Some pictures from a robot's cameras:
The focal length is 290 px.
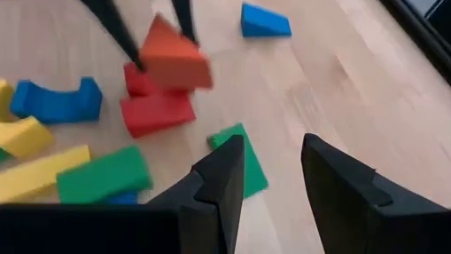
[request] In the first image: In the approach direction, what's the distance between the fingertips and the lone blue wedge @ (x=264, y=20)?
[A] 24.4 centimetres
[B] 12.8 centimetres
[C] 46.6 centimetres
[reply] [A] 24.4 centimetres
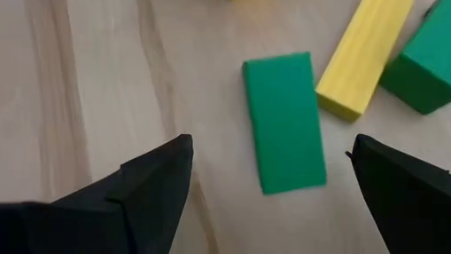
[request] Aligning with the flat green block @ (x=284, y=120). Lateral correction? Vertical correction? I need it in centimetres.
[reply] Right by 0.4 centimetres; up by 0.1 centimetres.
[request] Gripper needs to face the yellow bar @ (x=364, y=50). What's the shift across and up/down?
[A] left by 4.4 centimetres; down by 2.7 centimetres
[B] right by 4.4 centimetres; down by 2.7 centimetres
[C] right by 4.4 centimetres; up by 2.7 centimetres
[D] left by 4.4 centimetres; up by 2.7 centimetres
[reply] [C] right by 4.4 centimetres; up by 2.7 centimetres
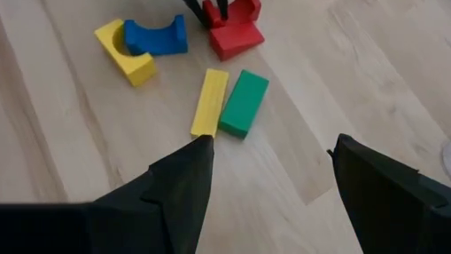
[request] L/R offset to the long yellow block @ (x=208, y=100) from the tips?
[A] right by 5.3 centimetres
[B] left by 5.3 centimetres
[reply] [B] left by 5.3 centimetres
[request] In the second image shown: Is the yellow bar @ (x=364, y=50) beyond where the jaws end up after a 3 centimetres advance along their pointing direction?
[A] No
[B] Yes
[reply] [B] Yes
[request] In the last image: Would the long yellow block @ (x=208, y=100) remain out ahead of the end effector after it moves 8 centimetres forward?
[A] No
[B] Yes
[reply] [B] Yes
